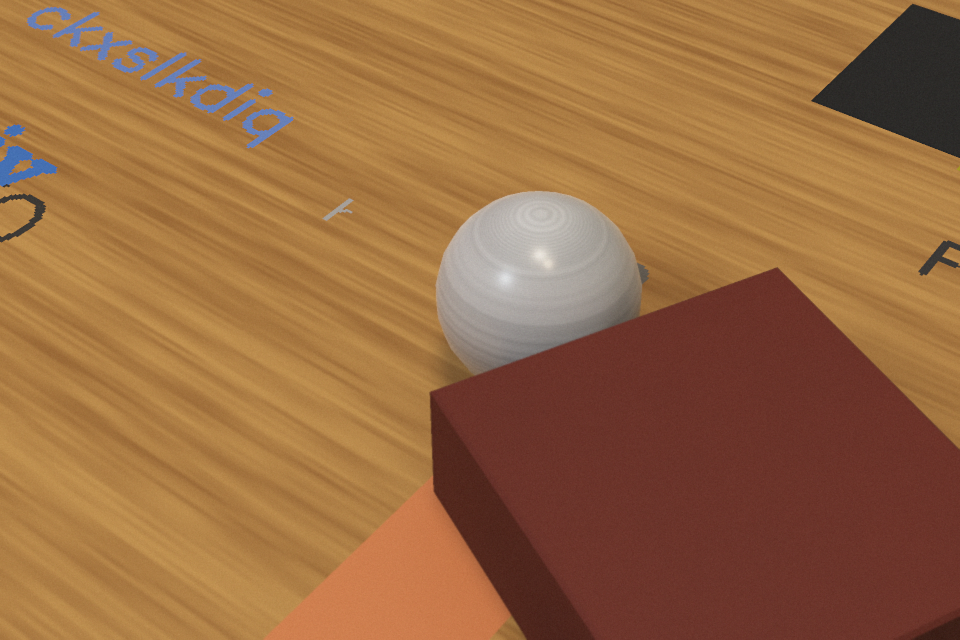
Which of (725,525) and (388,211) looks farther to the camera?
(388,211)

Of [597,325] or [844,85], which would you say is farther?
[844,85]

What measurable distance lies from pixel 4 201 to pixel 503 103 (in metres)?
0.122

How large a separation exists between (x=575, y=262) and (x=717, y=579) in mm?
68

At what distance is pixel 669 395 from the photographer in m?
0.255

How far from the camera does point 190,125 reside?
363 millimetres

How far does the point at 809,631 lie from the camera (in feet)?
0.720

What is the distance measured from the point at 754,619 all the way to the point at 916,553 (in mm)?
29

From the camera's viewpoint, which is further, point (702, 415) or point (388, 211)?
point (388, 211)

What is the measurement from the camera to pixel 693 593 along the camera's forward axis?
22.5 cm

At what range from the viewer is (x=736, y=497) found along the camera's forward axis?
238mm

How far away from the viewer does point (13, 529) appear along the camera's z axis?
0.270 metres

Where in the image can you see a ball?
(533, 278)

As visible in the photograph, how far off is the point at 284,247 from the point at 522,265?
80mm

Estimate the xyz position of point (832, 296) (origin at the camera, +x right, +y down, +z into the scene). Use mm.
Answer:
(75, -5, 316)

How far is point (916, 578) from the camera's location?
226 mm

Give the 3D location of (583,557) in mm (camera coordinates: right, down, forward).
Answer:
(16, 37, 230)

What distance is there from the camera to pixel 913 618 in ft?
0.725
